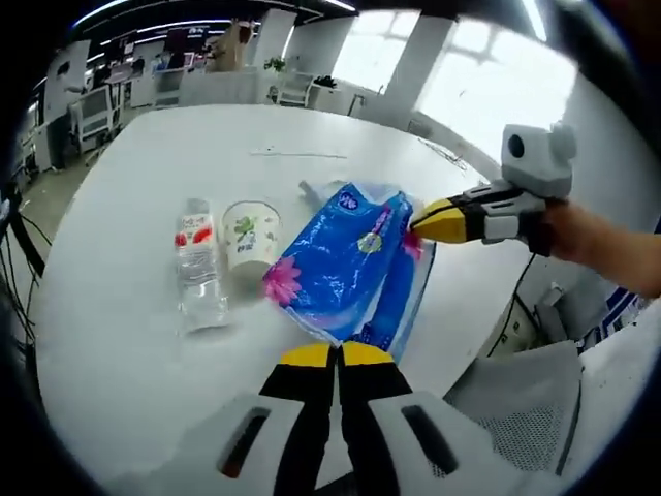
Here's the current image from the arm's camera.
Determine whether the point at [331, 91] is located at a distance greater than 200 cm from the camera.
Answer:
Yep.
